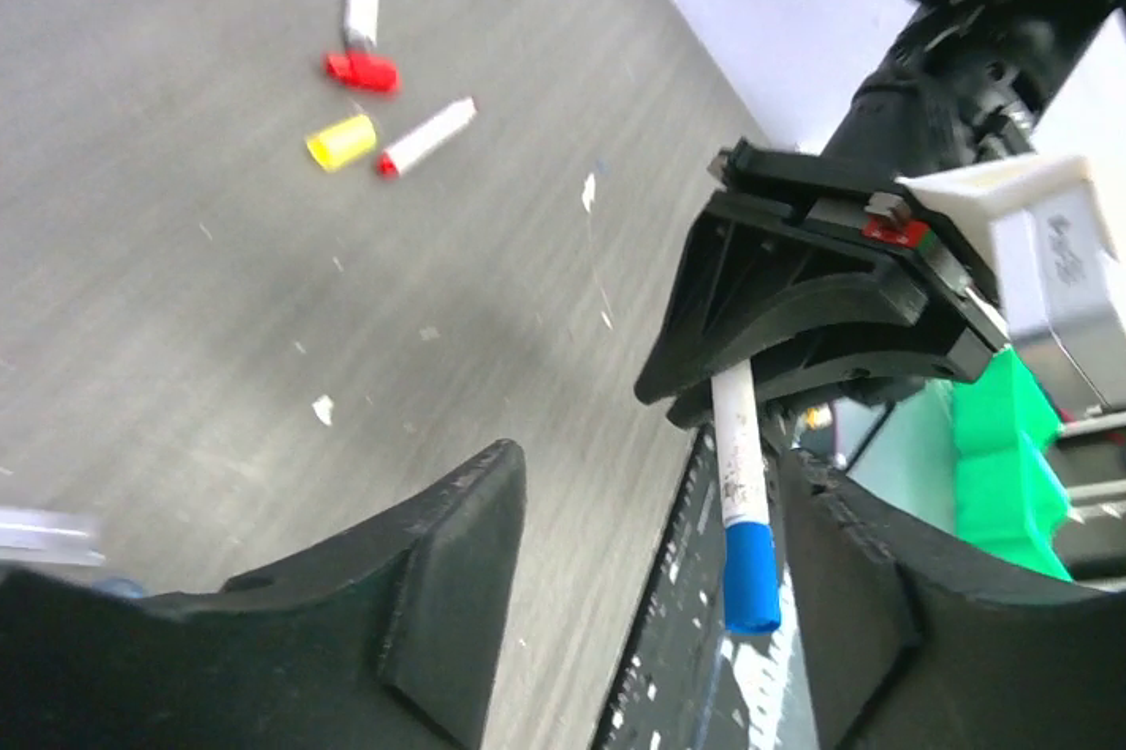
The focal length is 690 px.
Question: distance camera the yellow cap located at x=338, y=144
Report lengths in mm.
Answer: approx. 311 mm

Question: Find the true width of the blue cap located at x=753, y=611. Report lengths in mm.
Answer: approx. 16 mm

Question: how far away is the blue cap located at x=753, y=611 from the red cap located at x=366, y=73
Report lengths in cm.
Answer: approx. 30.3 cm

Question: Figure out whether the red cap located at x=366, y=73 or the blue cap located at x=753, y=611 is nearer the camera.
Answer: the blue cap

